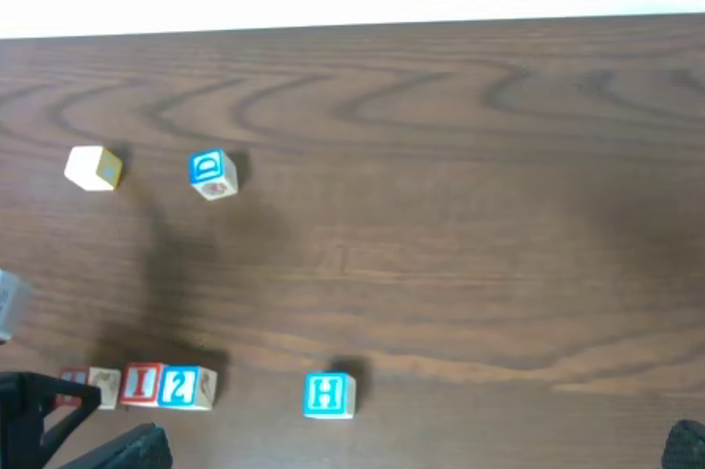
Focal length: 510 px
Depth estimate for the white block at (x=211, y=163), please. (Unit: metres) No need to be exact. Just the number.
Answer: 0.44
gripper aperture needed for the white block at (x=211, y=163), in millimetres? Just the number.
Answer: 38
